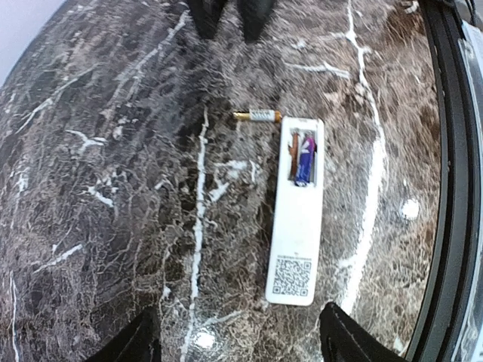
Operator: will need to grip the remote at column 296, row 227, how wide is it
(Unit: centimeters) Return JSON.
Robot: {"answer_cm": 3.5}
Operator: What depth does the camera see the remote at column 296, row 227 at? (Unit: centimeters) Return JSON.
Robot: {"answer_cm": 18.3}
